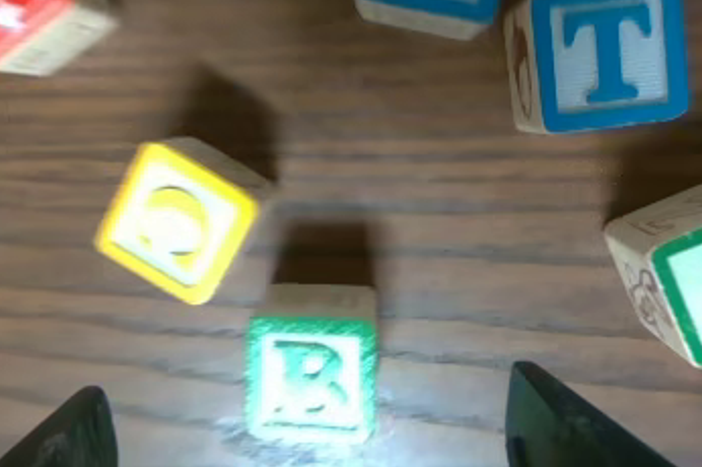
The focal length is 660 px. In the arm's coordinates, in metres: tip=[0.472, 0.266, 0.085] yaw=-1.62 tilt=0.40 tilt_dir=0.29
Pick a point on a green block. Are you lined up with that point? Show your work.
Green block: pixel (313, 356)
Spot straight below the gripper: (326, 329)
Offset right in the picture ~ -0.003 m
Offset up in the picture ~ -0.006 m
Picture right, in the arm's axes = (cos(yaw), sin(yaw)) = (cos(-1.62), sin(-1.62)) = (-0.049, -0.999)
Picture up, in the arm's axes = (-sin(yaw), cos(yaw)) = (0.999, -0.049)
Move = offset right * picture right + offset up * picture up = -0.003 * (-0.049, -0.999) + (-0.006) * (0.999, -0.049) = (-0.006, 0.003) m
Goal = tip + move = (0.472, 0.266) + (-0.006, 0.003) = (0.466, 0.269) m
Distance to move = sqrt((-0.006)**2 + 0.003**2) = 0.007 m
Lined up (within 0.02 m)? 0.007 < 0.02, so yes
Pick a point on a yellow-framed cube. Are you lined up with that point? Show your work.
Yellow-framed cube: pixel (183, 214)
Spot straight below the gripper: (326, 329)
Offset right in the picture ~ -0.033 m
Offset up in the picture ~ 0.026 m
Picture right, in the arm's axes = (cos(yaw), sin(yaw)) = (cos(-1.62), sin(-1.62)) = (-0.049, -0.999)
Picture up, in the arm's axes = (-sin(yaw), cos(yaw)) = (0.999, -0.049)
Move = offset right * picture right + offset up * picture up = -0.033 * (-0.049, -0.999) + 0.026 * (0.999, -0.049) = (0.028, 0.032) m
Goal = tip + move = (0.472, 0.266) + (0.028, 0.032) = (0.500, 0.298) m
Distance to move = sqrt(0.028**2 + 0.032**2) = 0.043 m
Lined up (within 0.02 m)? 0.043 >= 0.02, so no
